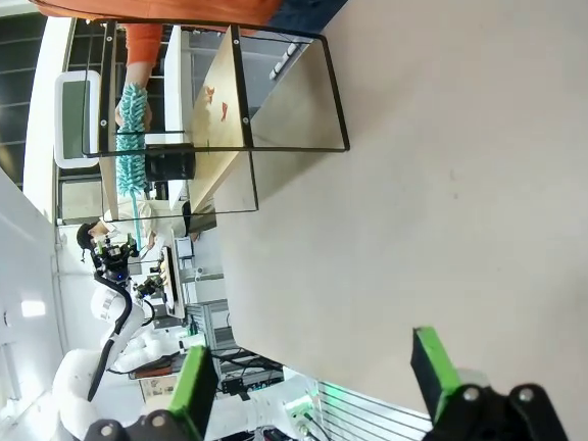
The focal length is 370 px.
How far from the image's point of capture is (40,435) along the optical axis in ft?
9.008

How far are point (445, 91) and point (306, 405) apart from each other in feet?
3.009

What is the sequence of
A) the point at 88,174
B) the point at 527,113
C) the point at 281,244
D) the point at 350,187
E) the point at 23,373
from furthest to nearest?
the point at 88,174 → the point at 23,373 → the point at 281,244 → the point at 350,187 → the point at 527,113

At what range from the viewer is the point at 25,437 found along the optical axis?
2.353 metres

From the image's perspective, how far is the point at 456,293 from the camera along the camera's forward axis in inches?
14.39

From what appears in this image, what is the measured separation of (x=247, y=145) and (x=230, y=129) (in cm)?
5.6

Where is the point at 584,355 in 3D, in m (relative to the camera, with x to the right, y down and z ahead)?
(0.248, 0.114, 0.226)

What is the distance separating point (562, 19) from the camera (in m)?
0.217

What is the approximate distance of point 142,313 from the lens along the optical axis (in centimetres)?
109.0

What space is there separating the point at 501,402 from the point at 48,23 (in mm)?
6712

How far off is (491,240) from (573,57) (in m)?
0.192

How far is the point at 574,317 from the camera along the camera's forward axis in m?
0.239

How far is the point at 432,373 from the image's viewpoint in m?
0.108

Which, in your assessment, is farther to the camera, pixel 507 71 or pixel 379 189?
pixel 379 189

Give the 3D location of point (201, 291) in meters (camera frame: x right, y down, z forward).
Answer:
(-0.842, 0.641, 3.216)

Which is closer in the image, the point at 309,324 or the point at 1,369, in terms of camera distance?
the point at 309,324

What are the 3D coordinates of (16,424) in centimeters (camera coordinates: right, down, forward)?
(-259.4, 185.5, 229.0)

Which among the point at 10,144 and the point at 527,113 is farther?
the point at 10,144

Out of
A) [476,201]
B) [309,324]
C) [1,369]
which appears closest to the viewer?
[476,201]

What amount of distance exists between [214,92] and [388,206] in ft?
1.067

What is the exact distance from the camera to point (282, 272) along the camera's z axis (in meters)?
0.779

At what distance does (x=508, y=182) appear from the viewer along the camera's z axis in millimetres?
299

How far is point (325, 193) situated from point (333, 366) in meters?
0.305
